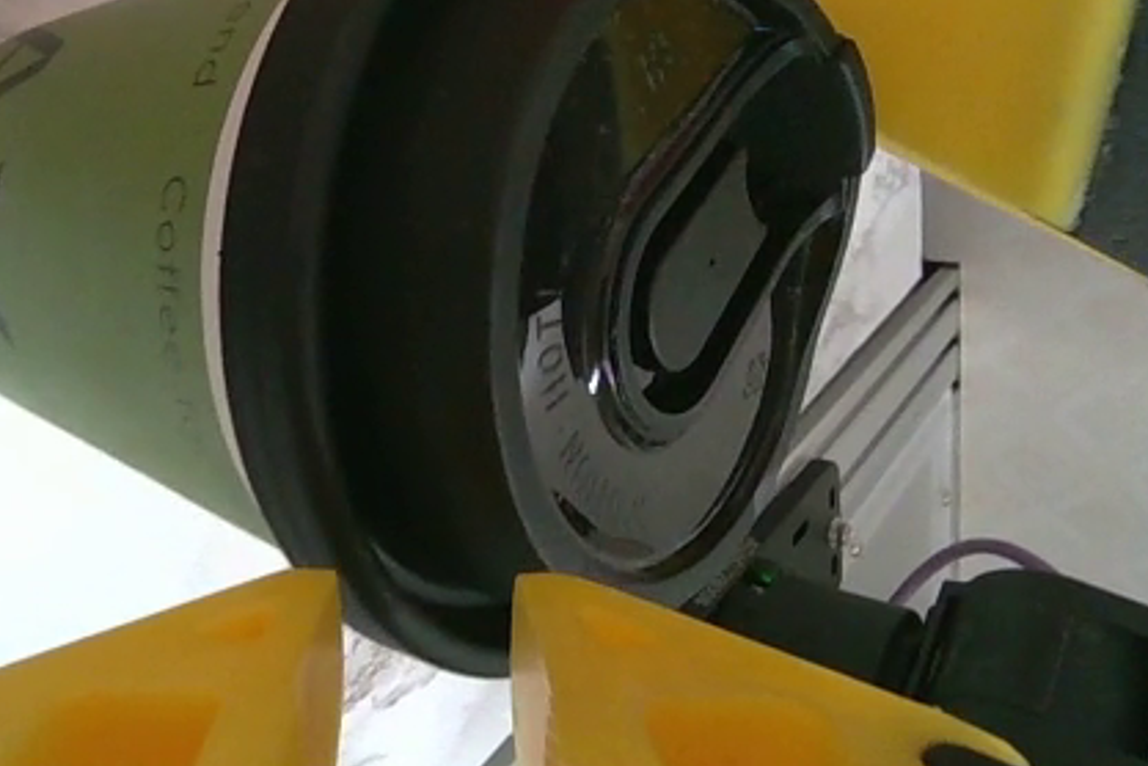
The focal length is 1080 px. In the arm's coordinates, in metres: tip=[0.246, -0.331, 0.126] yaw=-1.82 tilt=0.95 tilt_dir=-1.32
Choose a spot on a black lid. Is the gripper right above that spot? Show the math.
Black lid: at (554, 329)
Where the gripper would land: (410, 619)
Offset right in the image ≈ 0.012 m
Offset up in the image ≈ 0.026 m
Image right, in the arm's axes = (cos(yaw), sin(yaw)) = (cos(-1.82), sin(-1.82)) = (-0.247, -0.969)
Image up, in the arm's axes = (-sin(yaw), cos(yaw)) = (0.969, -0.247)
Move = offset right · image right + offset up · image up = 0.012 · (-0.247, -0.969) + 0.026 · (0.969, -0.247) = (0.022, -0.018) m
New position = tip + move = (0.246, -0.331) + (0.022, -0.018) = (0.268, -0.349) m
Distance to move = √(0.022² + (-0.018)²) = 0.028 m
Lined up (within 0.02 m)? 0.028 ≥ 0.02, so no
